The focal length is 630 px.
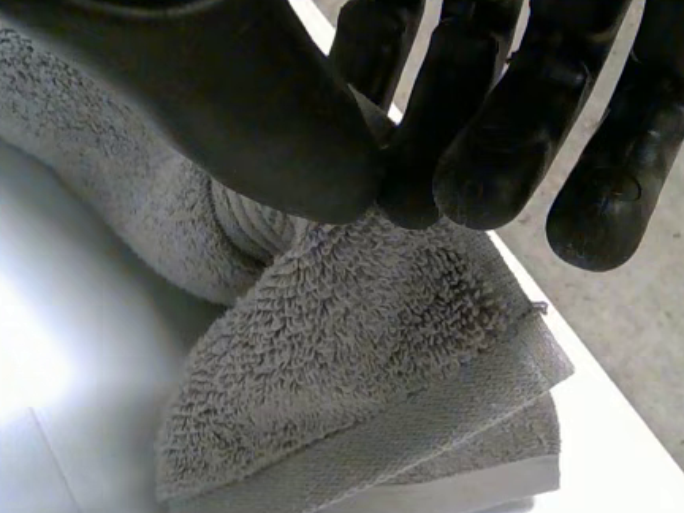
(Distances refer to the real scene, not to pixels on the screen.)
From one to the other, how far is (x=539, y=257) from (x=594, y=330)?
0.10 m

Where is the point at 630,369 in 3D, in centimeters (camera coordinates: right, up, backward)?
(29.1, -11.4, -60.1)

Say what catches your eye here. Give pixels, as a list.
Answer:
- bunched towel [345, 360]

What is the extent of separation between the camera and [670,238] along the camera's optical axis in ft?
1.89

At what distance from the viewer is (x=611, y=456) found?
0.50 m

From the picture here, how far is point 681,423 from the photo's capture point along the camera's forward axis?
574 mm

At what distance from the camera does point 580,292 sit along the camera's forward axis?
63.0 centimetres

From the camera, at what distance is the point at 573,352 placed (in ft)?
1.97

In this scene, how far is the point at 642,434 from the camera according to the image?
1.864 feet

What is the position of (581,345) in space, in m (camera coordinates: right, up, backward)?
(0.246, -0.092, -0.619)

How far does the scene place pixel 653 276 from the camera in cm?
58.7

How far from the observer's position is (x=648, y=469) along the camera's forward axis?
0.53 meters
